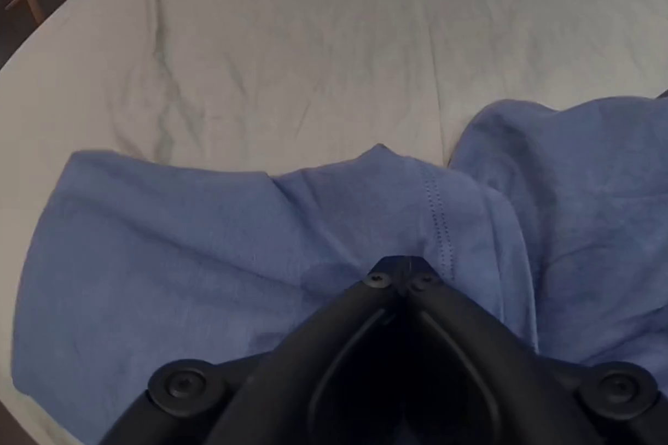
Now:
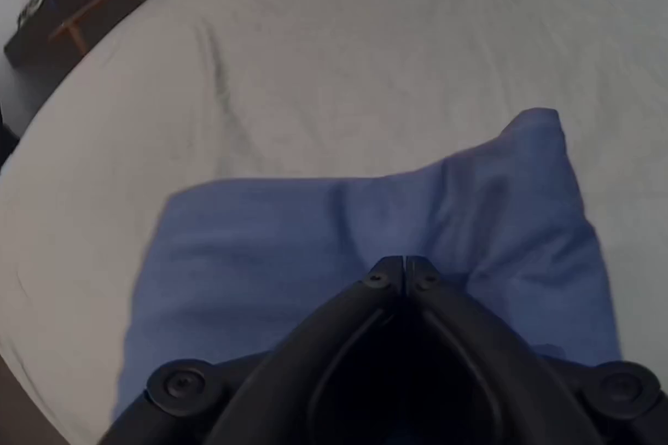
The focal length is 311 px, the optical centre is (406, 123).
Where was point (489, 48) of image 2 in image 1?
[424, 13]
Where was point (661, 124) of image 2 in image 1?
[595, 90]
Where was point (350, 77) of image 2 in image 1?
[283, 35]
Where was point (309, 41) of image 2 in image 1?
[250, 3]
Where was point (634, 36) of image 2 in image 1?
[576, 12]
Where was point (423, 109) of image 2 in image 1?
[349, 63]
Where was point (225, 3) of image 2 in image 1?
out of view
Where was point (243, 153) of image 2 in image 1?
[172, 104]
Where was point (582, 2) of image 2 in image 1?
out of view
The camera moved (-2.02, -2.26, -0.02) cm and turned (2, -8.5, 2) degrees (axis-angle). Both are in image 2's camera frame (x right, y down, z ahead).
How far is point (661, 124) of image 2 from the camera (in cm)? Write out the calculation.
In image 1: (595, 90)
Lens distortion: too large to triangulate
Estimated depth ~ 16.9 cm
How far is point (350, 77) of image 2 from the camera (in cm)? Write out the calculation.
In image 1: (283, 35)
Lens distortion: too large to triangulate
Estimated depth ~ 24.5 cm
